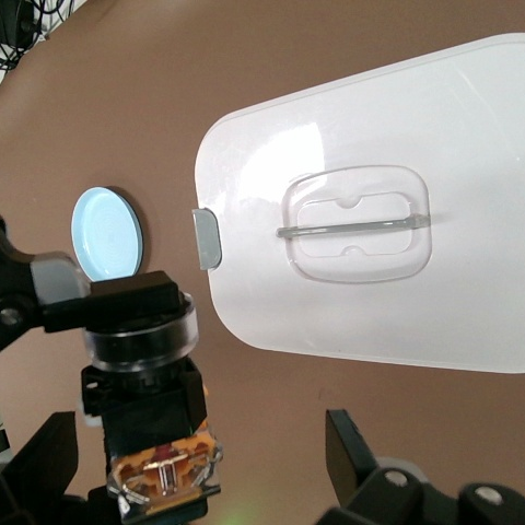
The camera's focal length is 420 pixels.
Is the orange switch at (166, 473) inside 2.2 inches of the manipulator's finger tips?
Answer:
No.
